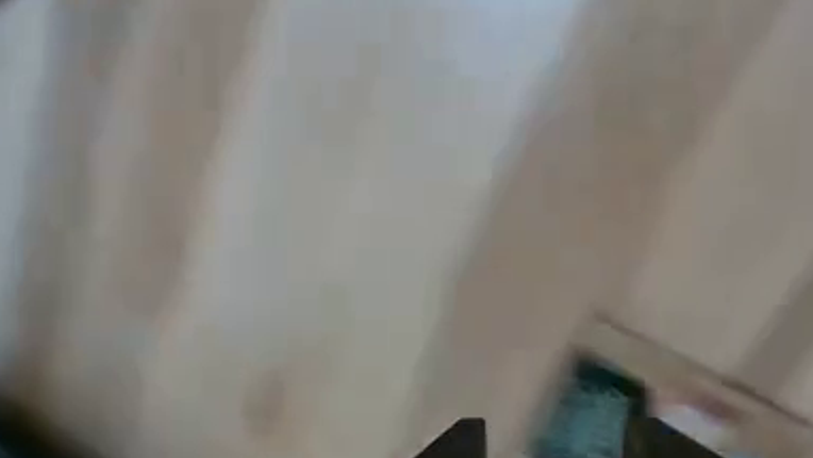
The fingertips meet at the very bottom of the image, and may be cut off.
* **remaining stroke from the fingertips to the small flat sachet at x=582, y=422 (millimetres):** 110
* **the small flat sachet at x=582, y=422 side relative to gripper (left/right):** right
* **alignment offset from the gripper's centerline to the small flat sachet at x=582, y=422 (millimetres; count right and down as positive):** 18, 53
